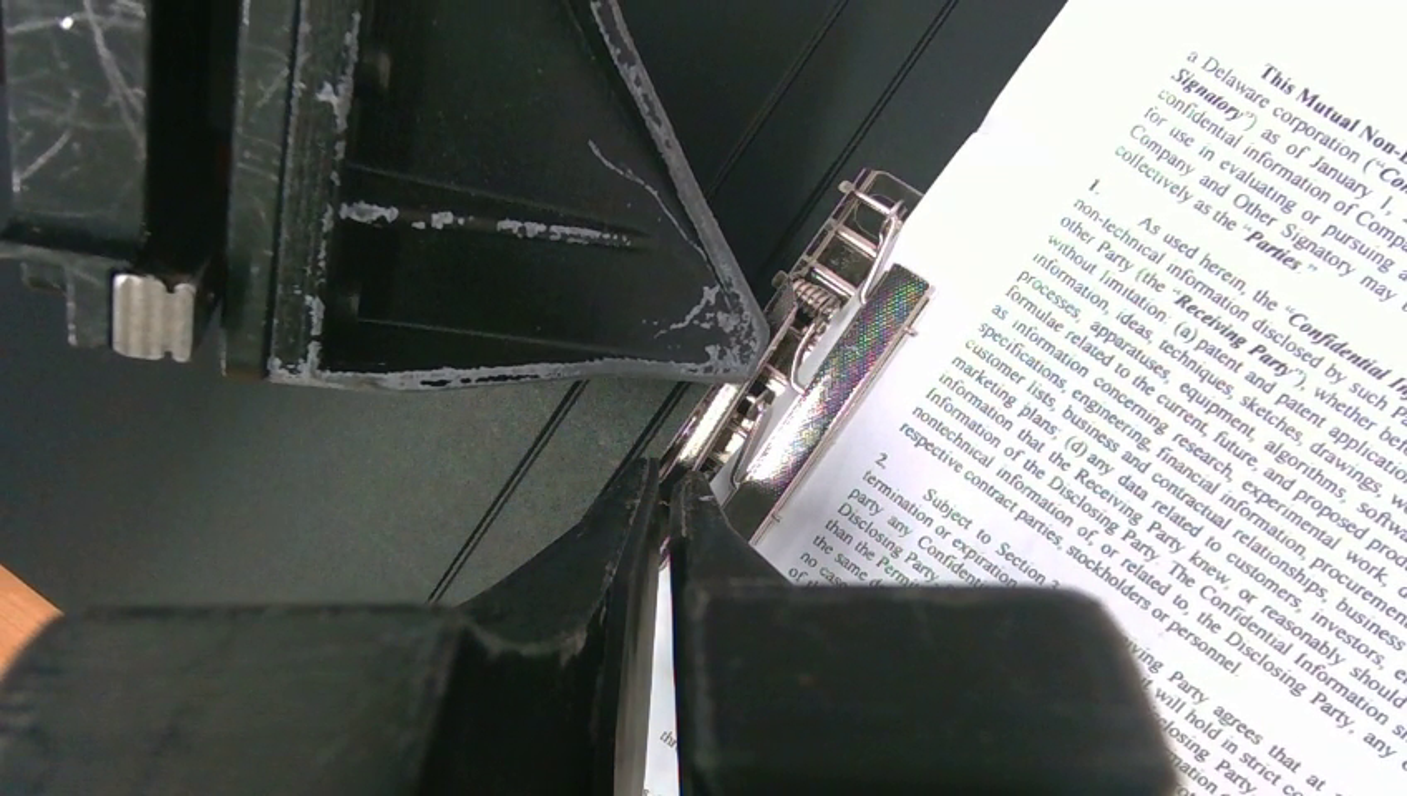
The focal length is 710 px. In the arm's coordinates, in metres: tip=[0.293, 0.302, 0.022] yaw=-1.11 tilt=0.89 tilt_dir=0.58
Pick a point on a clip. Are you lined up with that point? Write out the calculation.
Clip: pixel (832, 355)
Going straight down, the gripper lands at: (676, 475)
Error right in the image ≈ 0.034 m
Error up in the image ≈ 0.026 m
Image right, in the arm's axes = (cos(yaw), sin(yaw)) = (cos(-1.11), sin(-1.11)) = (0.445, -0.896)
Image up, in the arm's axes = (-sin(yaw), cos(yaw)) = (0.896, 0.445)
Move = error right × image right + error up × image up = 0.034 × (0.445, -0.896) + 0.026 × (0.896, 0.445) = (0.038, -0.019) m
Target = tip + move = (0.293, 0.302) + (0.038, -0.019) = (0.331, 0.283) m
Distance to move = √(0.038² + (-0.019)²) = 0.042 m
Lined up (within 0.02 m)? 0.042 ≥ 0.02, so no
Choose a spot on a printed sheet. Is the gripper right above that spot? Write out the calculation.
Printed sheet: pixel (1162, 332)
Going straight down, the gripper lands at: (676, 475)
Error right in the image ≈ 0.100 m
Error up in the image ≈ 0.030 m
Image right, in the arm's axes = (cos(yaw), sin(yaw)) = (cos(-1.11), sin(-1.11)) = (0.445, -0.896)
Image up, in the arm's axes = (-sin(yaw), cos(yaw)) = (0.896, 0.445)
Move = error right × image right + error up × image up = 0.100 × (0.445, -0.896) + 0.030 × (0.896, 0.445) = (0.071, -0.076) m
Target = tip + move = (0.293, 0.302) + (0.071, -0.076) = (0.364, 0.226) m
Distance to move = √(0.071² + (-0.076)²) = 0.104 m
Lined up (within 0.02 m)? 0.104 ≥ 0.02, so no
